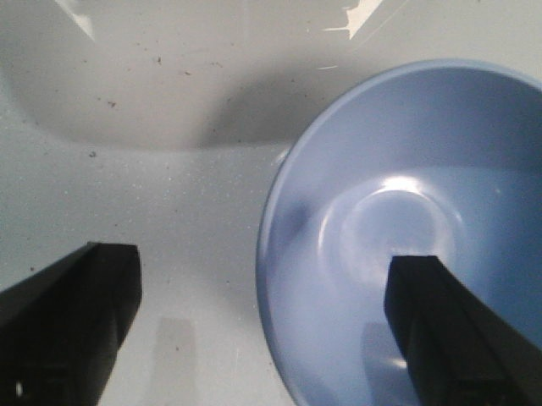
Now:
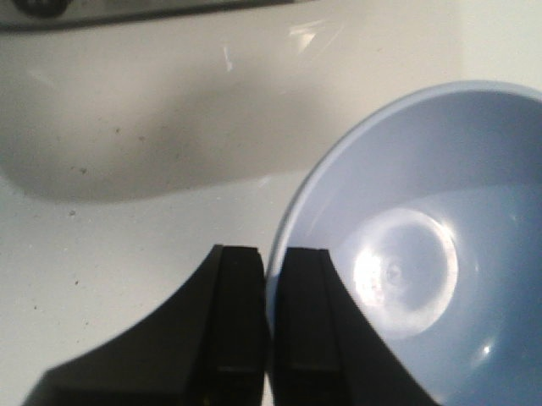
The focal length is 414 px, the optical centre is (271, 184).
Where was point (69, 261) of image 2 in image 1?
[81, 216]
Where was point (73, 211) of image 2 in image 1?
[93, 153]
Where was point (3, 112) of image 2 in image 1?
[22, 19]
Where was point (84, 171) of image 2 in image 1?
[113, 104]
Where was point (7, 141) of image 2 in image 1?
[22, 55]
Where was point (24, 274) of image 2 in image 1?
[22, 225]
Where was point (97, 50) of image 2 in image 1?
out of view
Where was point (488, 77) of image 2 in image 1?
out of view
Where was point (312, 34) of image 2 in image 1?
out of view
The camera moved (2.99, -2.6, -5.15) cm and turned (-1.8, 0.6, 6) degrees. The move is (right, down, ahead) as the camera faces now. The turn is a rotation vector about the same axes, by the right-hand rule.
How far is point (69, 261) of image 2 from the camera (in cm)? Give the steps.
Same point in image 1: (81, 216)
Lens distortion: small
Corrected for the turn = (81, 216) rotated by (1.8, -0.6, -6) degrees = (80, 223)
Disparity in y = 223 - 261 = -38 px
Pixels from centre = 223 - 184 = 39 px
Depth = (focal length * move down - pixels from centre * move ahead) / disparity = (414 * (-2.6) - 39 * (-5.15)) / (-38) = (-1076.4 - (-200.85)) / (-38) = -875.55 / (-38) = 23.0 cm
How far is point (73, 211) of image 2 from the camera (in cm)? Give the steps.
Same point in image 1: (93, 153)
Lens distortion: small
Corrected for the turn = (93, 153) rotated by (1.8, -0.6, -6) degrees = (84, 159)
Disparity in y = 159 - 211 = -52 px
Pixels from centre = 159 - 184 = -25 px
Depth = (focal length * move down - pixels from centre * move ahead) / disparity = (414 * (-2.6) - (-25) * (-5.15)) / (-52) = (-1076.4 - 128.75) / (-52) = -1205.15 / (-52) = 23.2 cm
